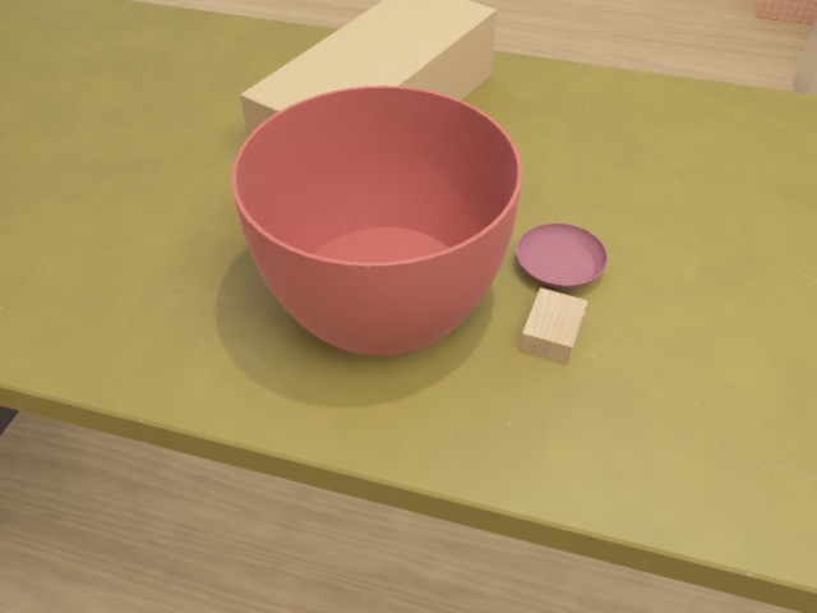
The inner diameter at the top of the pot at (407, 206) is 18.2 cm.
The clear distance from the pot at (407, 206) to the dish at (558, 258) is 2.7 cm.
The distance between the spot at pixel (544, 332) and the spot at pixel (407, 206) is 16.2 cm.
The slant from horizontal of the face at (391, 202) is 66 degrees.
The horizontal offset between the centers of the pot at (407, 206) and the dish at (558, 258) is 13.8 cm.
